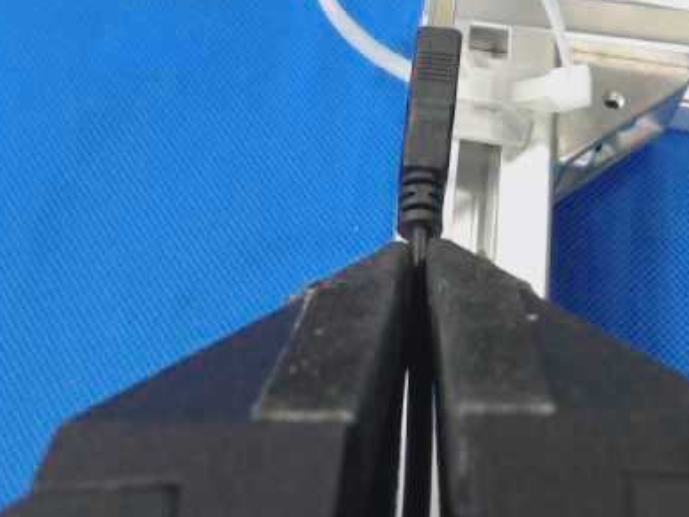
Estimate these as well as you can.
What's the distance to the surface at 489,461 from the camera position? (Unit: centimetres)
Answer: Approx. 8.7 cm.
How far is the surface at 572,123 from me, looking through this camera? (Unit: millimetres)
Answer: Approx. 220 mm.
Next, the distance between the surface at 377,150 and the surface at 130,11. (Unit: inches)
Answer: Approx. 2.6 in.
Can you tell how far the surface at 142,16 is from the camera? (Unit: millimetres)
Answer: Approx. 264 mm.
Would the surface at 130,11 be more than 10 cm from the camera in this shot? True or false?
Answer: True.
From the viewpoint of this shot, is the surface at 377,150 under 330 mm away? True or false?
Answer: True.
